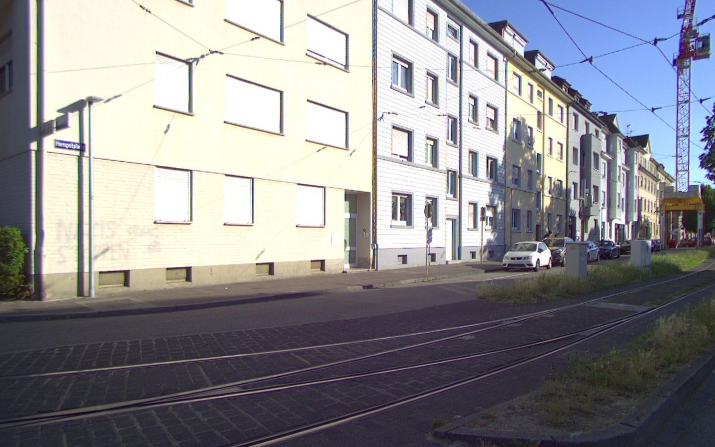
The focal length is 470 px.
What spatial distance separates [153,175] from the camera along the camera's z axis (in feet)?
41.5

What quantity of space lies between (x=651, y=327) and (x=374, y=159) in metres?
13.8

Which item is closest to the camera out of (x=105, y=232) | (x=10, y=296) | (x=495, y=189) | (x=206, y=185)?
(x=10, y=296)

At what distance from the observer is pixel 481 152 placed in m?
28.7

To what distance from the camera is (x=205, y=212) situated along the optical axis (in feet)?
45.6

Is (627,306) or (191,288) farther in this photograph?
(191,288)

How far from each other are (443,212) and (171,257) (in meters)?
15.4

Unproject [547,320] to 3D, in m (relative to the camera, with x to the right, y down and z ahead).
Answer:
(3.52, 1.73, 8.86)

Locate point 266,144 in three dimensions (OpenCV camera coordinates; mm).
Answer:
(-3011, -2513, 15750)

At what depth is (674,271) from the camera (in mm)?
22570

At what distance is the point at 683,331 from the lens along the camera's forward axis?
7.49 m

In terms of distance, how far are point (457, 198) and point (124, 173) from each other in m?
18.5

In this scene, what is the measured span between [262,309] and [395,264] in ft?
38.7

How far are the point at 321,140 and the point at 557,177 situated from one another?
29141 millimetres

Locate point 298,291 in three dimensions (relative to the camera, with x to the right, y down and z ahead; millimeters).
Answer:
(-1663, 1866, 13404)

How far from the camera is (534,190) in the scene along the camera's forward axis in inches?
1418

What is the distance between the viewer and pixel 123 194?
12032mm

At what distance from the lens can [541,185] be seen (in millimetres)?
37742

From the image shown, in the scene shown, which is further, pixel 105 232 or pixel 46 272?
pixel 105 232

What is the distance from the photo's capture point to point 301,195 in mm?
17103

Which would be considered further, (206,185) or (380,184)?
(380,184)

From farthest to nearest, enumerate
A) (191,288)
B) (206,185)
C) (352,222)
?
(352,222) > (206,185) > (191,288)

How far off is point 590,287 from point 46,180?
1449 cm
